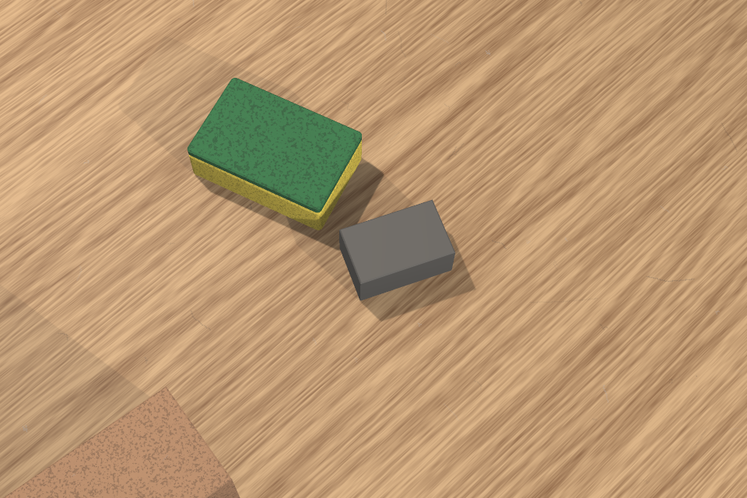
Let me know the depth of the block near (396, 250).
A) 32.0 centimeters
B) 130.2 centimeters
C) 262.6 centimeters
D) 64.5 centimeters
Answer: D
Where along the depth axis is the sponge near (275, 152), counting from the camera?
A) 66.5 centimeters
B) 39.4 centimeters
C) 189.4 centimeters
D) 112.3 centimeters
Answer: A
need distance the sponge near (275, 152) to the block near (396, 250)
A) 9.4 centimeters
B) 4.8 centimeters
Answer: A
Range to the spot at pixel (304, 165)?
A) 34.5 centimeters
B) 66.2 centimeters
C) 244.4 centimeters
D) 127.2 centimeters
Answer: B
How far off is the spot at pixel (251, 107) from the spot at pixel (254, 193)?
A) 8.4 centimeters
B) 5.2 centimeters
Answer: B
What is the depth value of the spot at pixel (251, 107)?
A) 144.7 centimeters
B) 309.0 centimeters
C) 31.7 centimeters
D) 67.8 centimeters
Answer: D
